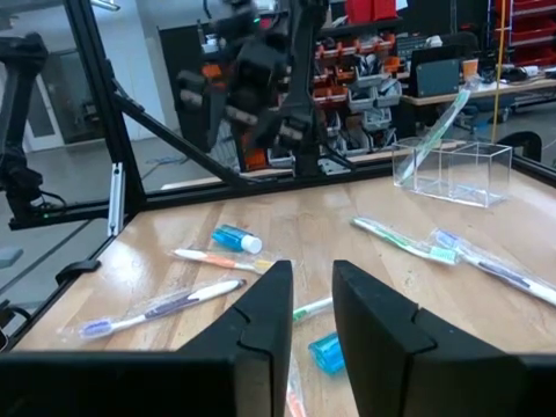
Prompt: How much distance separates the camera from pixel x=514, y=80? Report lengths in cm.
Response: 221.6cm

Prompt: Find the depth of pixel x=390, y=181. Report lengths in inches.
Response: 28.3in

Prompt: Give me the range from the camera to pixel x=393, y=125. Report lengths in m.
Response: 2.365m

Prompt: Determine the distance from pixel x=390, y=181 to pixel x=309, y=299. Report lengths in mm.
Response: 397mm

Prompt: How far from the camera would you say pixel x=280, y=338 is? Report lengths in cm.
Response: 6.8cm

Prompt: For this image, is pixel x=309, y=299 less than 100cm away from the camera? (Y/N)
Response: Y

